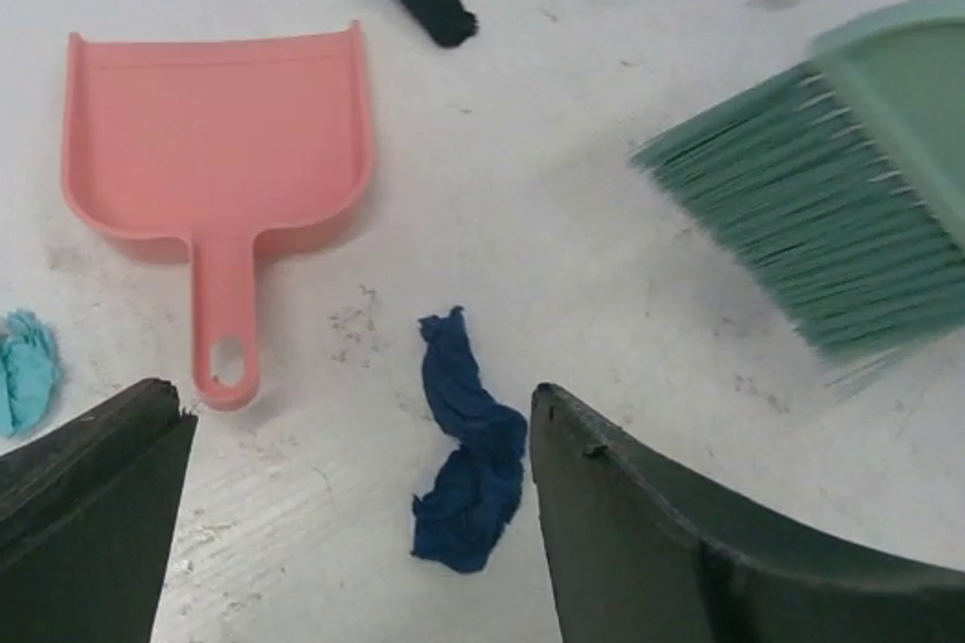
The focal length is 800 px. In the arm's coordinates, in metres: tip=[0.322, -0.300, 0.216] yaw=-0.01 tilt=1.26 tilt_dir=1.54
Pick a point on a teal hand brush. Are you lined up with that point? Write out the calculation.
Teal hand brush: at (921, 180)
Going straight down, the gripper lands at: (337, 521)
Gap right in the image ≈ 0.162 m
Gap up in the image ≈ 0.078 m
Image right, in the arm's axes = (cos(yaw), sin(yaw)) = (cos(-0.01), sin(-0.01)) = (1.000, -0.010)
Image up, in the arm's axes = (-sin(yaw), cos(yaw)) = (0.010, 1.000)
Move = gap right * image right + gap up * image up = 0.162 * (1.000, -0.010) + 0.078 * (0.010, 1.000) = (0.163, 0.076) m
Goal = tip + move = (0.322, -0.300) + (0.163, 0.076) = (0.485, -0.224) m
Length of the move = sqrt(0.163^2 + 0.076^2) = 0.180 m
Lined up (within 0.02 m)? 0.180 >= 0.02, so no
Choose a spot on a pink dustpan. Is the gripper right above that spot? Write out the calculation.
Pink dustpan: at (219, 129)
Going straight down, the gripper lands at: (337, 521)
Gap right in the image ≈ -0.063 m
Gap up in the image ≈ 0.184 m
Image right, in the arm's axes = (cos(yaw), sin(yaw)) = (cos(-0.01), sin(-0.01)) = (1.000, -0.010)
Image up, in the arm's axes = (-sin(yaw), cos(yaw)) = (0.010, 1.000)
Move = gap right * image right + gap up * image up = -0.063 * (1.000, -0.010) + 0.184 * (0.010, 1.000) = (-0.061, 0.185) m
Goal = tip + move = (0.322, -0.300) + (-0.061, 0.185) = (0.261, -0.115) m
Length of the move = sqrt((-0.061)^2 + 0.185^2) = 0.195 m
Lined up (within 0.02 m)? 0.195 >= 0.02, so no
